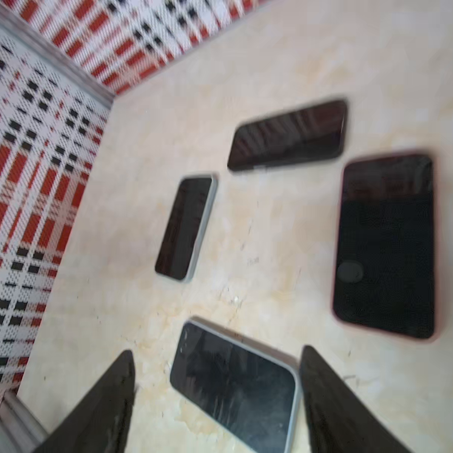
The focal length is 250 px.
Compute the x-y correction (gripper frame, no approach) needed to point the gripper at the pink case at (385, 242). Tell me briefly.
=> The gripper should go 0.147 m right and 0.025 m down.
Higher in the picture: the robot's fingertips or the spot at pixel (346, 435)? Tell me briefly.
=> The robot's fingertips are higher in the picture.
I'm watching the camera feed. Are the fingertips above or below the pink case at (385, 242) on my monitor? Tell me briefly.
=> In the picture, the fingertips are below the pink case at (385, 242).
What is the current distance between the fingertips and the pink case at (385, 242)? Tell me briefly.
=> The gap is 0.193 m.
